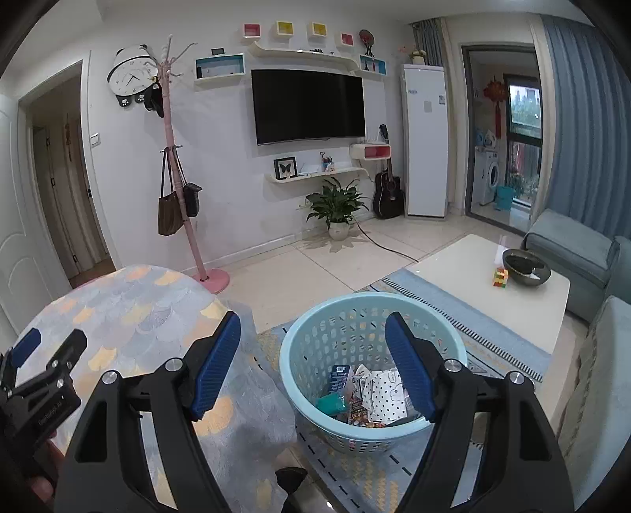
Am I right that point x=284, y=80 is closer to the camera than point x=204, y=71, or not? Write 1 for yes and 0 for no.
0
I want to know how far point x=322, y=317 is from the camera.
Estimated at 41 centimetres.
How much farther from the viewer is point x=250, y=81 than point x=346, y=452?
Around 112 centimetres deeper.
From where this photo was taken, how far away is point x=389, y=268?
About 171 centimetres from the camera.
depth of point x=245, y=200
Its depth is about 184 centimetres.
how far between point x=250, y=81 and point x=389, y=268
They're about 179 centimetres apart.
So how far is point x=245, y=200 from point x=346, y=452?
Roughly 181 centimetres.
